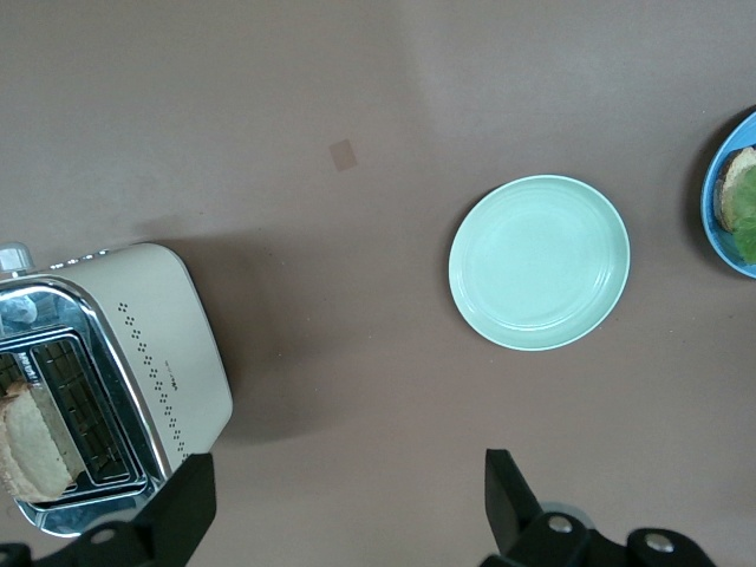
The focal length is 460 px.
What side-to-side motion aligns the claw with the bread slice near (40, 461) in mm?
Left: 276 mm
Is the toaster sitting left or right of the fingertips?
Left
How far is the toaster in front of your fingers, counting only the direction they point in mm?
213 mm
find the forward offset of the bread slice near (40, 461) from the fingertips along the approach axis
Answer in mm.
208 mm
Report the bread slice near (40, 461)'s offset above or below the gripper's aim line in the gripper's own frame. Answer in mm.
Down: 101 mm
